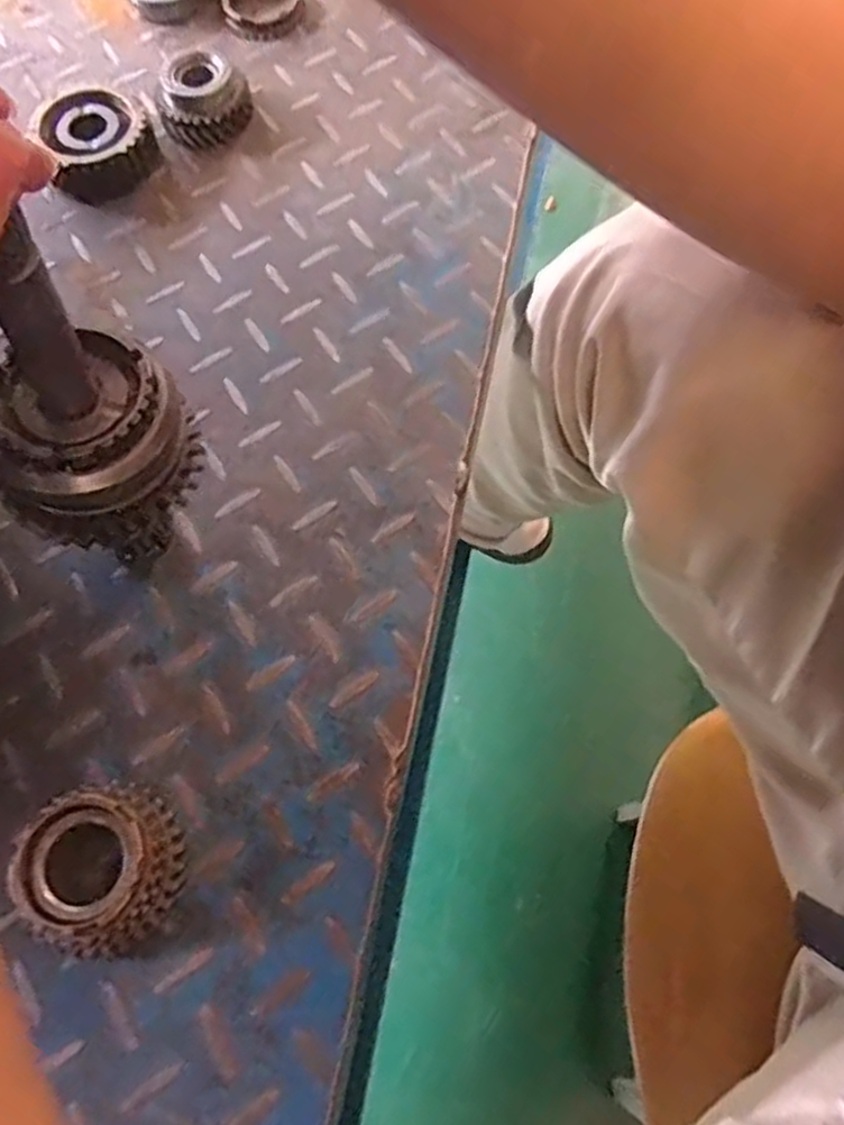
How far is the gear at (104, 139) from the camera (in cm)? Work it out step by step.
Endpoints: (75, 89), (122, 198)
Actual size ~ 7.0 cm
Size in the image = sqrt((122 - 75)**2 + (198 - 89)**2) = 119 px
Focal length ~ 810 px
Depth = focal length * actual size / size in the image = 810 * 7.0 / 119 = 47.6 cm
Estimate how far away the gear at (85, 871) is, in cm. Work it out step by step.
Endpoints: (6, 871), (186, 871)
Actual size ~ 7.0 cm
Size in the image = 186 - 6 = 180 px
Depth = focal length * actual size / size in the image = 810 * 7.0 / 180 = 31.5 cm
